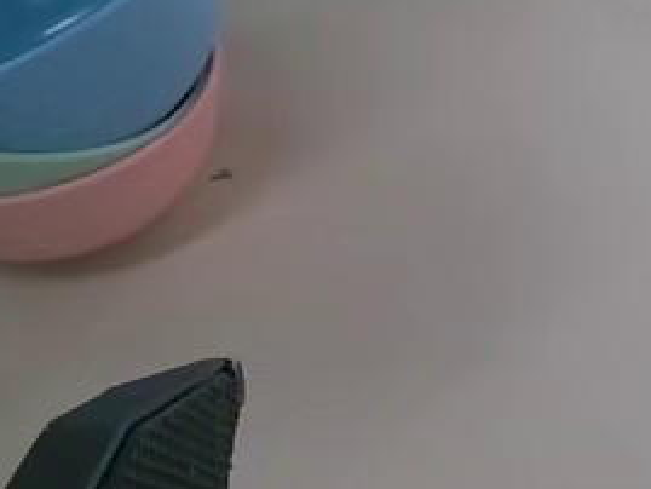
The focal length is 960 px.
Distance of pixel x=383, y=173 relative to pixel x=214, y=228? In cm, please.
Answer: 6.9
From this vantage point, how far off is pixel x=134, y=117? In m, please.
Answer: 0.313
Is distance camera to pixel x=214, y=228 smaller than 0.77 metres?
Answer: yes
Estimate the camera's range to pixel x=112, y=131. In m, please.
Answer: 0.311
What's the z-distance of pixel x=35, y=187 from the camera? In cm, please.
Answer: 30.7
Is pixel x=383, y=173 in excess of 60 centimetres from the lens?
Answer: no
